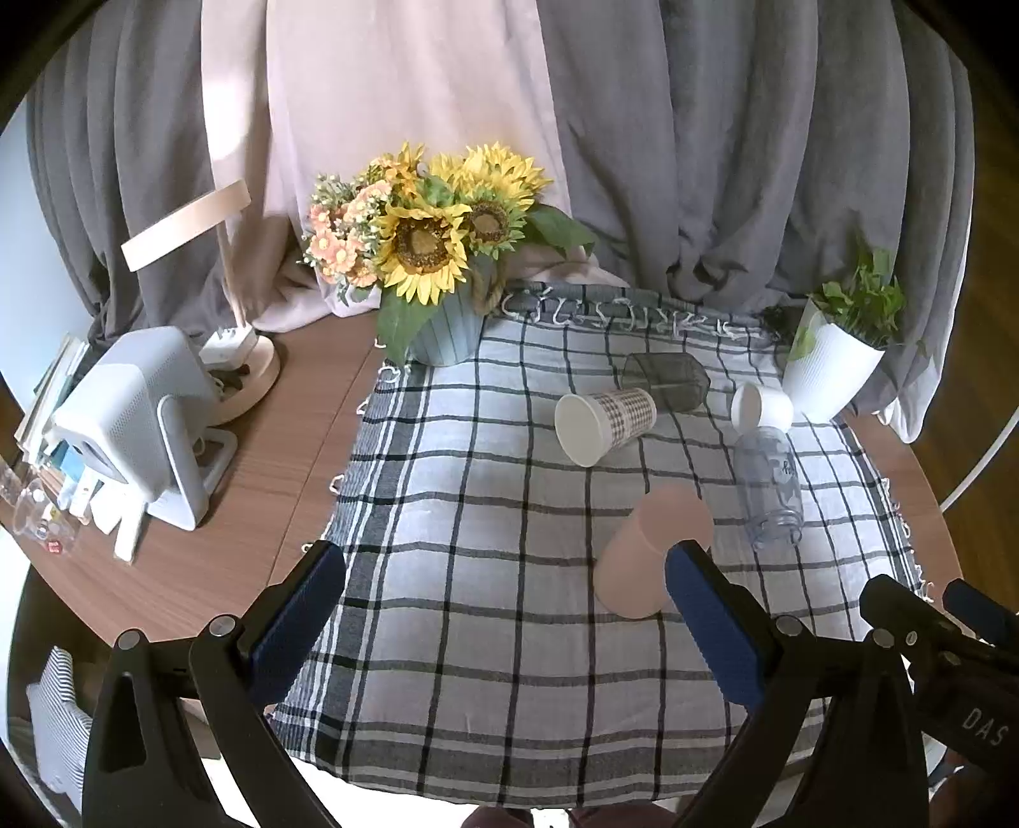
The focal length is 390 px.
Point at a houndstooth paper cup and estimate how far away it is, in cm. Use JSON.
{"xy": [605, 417], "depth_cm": 35.7}
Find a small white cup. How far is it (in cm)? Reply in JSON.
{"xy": [761, 407], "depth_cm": 37.8}
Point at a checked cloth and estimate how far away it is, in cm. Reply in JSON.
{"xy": [484, 522], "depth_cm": 35.1}
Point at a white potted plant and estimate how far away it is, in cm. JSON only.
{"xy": [834, 356], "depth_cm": 36.8}
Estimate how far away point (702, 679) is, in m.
0.245
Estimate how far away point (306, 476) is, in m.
0.385
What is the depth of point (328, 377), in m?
0.496
